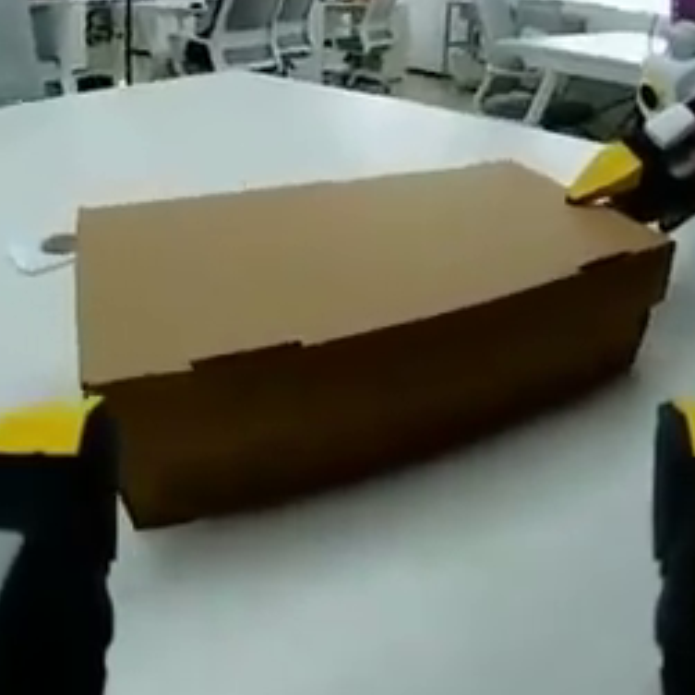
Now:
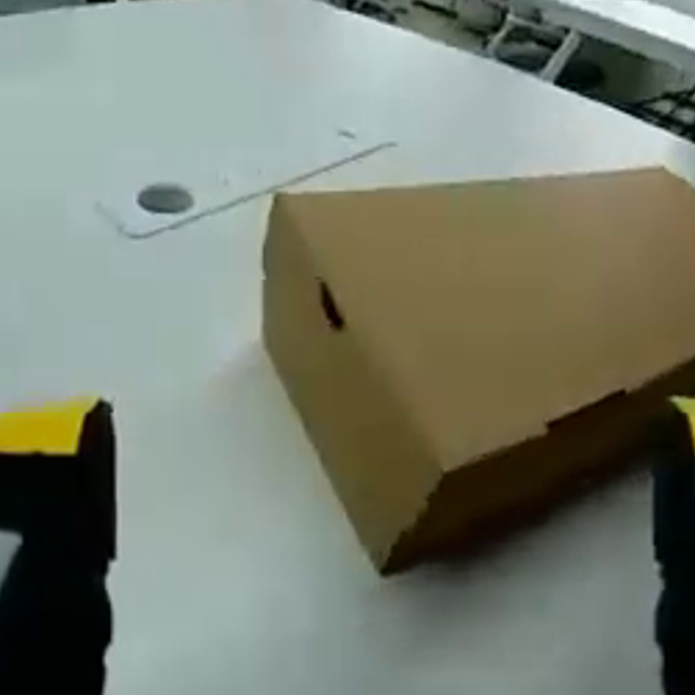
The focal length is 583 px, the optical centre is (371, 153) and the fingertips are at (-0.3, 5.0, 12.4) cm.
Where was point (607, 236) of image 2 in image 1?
[419, 223]
